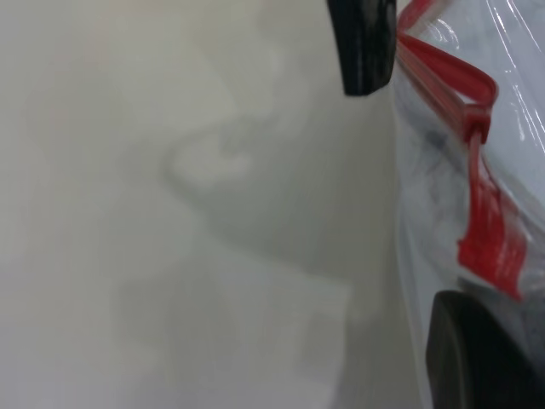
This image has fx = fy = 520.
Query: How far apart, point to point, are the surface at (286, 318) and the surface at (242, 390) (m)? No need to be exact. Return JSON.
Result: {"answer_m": 0.04}
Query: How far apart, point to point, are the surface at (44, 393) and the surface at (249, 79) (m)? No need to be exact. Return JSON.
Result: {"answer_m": 0.20}
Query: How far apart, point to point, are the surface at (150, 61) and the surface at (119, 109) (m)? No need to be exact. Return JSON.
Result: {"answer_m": 0.04}
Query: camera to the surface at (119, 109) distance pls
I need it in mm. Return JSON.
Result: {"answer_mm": 318}
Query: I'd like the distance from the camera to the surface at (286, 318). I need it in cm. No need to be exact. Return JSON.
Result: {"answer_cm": 25}
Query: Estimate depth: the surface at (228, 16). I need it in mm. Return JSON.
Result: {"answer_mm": 346}
